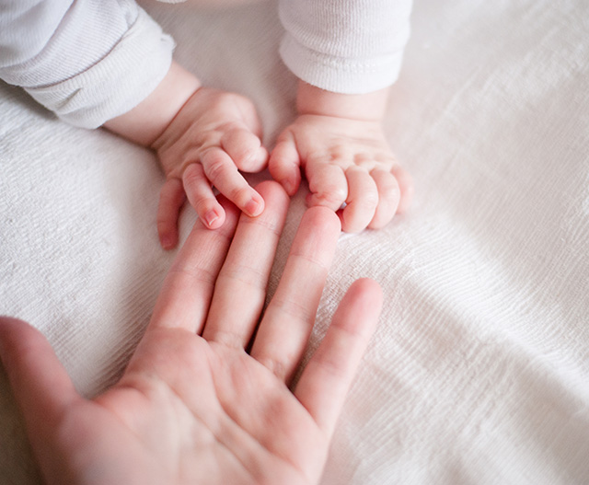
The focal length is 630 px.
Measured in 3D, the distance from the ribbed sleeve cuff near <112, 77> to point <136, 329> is 11 cm.
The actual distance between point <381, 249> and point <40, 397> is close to 13 cm.
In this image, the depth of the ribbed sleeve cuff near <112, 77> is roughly 26 cm.
